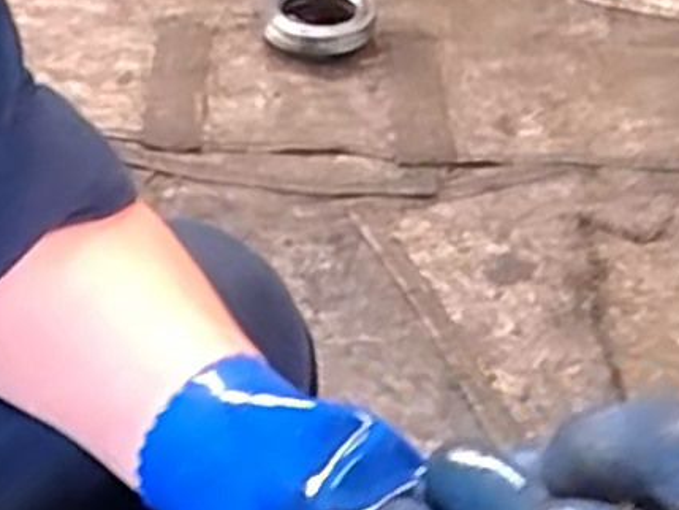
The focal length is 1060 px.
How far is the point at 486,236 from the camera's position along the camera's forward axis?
3.911 feet

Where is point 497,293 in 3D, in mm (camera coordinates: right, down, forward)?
(166, 41, 1125)

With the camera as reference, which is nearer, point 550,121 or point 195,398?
point 195,398

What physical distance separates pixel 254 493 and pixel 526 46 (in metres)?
1.25

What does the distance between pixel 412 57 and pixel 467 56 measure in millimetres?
75

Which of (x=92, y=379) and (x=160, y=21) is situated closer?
(x=92, y=379)

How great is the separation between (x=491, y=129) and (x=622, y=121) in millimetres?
173

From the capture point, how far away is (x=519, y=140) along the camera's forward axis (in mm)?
1323

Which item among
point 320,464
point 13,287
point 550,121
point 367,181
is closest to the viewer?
point 320,464

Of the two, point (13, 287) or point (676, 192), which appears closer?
point (13, 287)

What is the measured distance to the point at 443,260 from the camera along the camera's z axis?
116.3 centimetres

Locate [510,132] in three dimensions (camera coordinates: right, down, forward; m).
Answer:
(0.212, -0.153, 1.337)

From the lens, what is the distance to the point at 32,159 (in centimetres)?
37.6

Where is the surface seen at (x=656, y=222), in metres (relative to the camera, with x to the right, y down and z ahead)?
(0.355, -0.036, 1.215)

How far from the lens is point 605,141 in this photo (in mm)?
1353

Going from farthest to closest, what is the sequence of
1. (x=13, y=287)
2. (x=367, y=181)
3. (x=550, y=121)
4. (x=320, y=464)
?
(x=550, y=121)
(x=367, y=181)
(x=13, y=287)
(x=320, y=464)

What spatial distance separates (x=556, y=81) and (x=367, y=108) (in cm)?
25.9

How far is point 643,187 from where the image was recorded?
49.82 inches

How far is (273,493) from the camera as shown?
1.074 ft

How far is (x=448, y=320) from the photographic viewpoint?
108.8 cm

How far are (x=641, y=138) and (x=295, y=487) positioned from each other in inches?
43.85

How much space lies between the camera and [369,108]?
1.38 meters

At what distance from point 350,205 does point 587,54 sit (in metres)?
0.48
